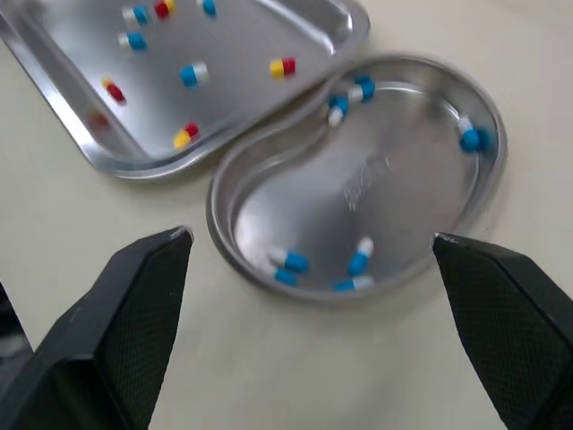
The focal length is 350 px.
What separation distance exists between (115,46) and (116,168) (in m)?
0.16

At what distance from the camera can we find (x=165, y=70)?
0.893 ft

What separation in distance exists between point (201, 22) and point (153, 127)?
120mm

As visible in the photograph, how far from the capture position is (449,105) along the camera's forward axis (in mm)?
225

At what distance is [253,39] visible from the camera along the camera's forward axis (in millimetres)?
283

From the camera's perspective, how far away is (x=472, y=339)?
82mm

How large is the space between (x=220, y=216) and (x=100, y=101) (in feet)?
0.50

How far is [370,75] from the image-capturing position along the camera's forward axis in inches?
9.06

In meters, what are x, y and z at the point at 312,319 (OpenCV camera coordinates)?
(0.013, 0.052, 0.177)

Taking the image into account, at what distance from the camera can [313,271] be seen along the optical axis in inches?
7.06

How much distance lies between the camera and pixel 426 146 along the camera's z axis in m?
0.22

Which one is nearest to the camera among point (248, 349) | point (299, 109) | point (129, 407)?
point (129, 407)

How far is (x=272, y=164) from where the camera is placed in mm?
212

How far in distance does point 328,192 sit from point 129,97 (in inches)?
6.53

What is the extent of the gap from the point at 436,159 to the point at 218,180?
13.1 centimetres

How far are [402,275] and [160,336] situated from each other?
0.372 feet

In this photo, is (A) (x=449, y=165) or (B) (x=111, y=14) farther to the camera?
(B) (x=111, y=14)

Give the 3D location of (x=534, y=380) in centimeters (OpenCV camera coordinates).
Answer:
(4.5, 3.0, 6.2)

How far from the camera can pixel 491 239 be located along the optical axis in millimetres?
185

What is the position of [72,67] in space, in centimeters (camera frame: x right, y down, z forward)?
(-17.1, -11.8, 27.6)

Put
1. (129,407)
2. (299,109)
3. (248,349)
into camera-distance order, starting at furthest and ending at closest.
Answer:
(299,109), (248,349), (129,407)

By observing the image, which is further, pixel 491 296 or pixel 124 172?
pixel 124 172
